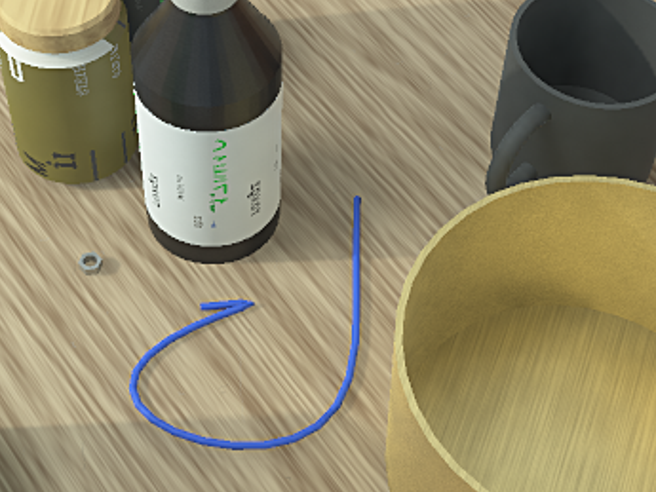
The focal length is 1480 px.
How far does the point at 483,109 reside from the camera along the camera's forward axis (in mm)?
773

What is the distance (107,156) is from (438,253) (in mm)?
192

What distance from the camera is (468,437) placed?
2.147 feet

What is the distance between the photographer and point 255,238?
2.315 ft

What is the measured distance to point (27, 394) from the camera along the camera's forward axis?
665mm

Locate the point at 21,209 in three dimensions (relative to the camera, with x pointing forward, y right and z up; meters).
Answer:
(0.724, -0.149, 0.018)

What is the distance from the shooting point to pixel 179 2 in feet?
1.958

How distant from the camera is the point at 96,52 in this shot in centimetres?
66.4

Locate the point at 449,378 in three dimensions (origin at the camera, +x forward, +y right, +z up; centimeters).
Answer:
(67.2, 5.5, -6.0)

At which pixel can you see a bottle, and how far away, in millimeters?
(208, 111), 619 millimeters

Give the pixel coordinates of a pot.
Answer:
(598, 405)

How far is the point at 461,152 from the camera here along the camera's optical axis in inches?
29.74

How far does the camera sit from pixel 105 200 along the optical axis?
28.72 inches

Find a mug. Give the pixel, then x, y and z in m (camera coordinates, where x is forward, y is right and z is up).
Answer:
(592, 65), at (0.765, 0.137, 0.094)
